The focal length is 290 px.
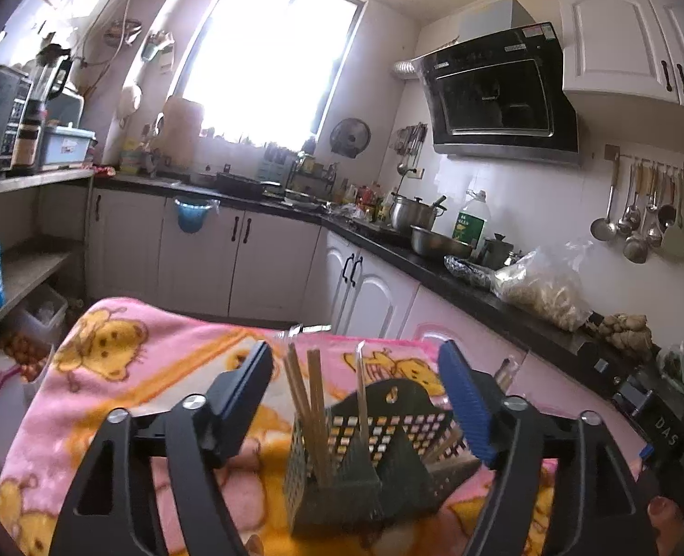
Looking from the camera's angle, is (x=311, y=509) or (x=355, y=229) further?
(x=355, y=229)

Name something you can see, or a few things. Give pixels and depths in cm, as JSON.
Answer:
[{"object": "dark perforated caddy", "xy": [382, 449], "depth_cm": 26.3}, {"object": "pink blanket", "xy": [136, 351], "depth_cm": 36.8}]

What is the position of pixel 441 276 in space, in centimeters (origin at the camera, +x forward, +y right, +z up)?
(73.8, 26.6, 0.4)

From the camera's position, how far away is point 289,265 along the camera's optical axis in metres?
1.525

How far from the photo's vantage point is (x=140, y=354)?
14.48 inches

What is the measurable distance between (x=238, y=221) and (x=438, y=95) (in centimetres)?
125.3

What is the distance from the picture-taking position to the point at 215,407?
7.5 cm

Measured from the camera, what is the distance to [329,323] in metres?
1.341

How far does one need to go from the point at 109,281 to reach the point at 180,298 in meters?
0.431

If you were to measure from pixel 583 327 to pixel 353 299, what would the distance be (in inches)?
33.64

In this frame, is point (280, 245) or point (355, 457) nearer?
point (355, 457)

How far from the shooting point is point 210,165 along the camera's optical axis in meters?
1.647

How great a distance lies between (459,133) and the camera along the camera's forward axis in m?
1.286

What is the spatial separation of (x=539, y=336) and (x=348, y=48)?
2287mm

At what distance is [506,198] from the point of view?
1.137 m

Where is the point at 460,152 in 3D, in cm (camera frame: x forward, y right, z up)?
(134.7, 63.5, 67.7)

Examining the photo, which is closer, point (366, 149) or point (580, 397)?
point (580, 397)

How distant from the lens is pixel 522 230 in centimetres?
104.9
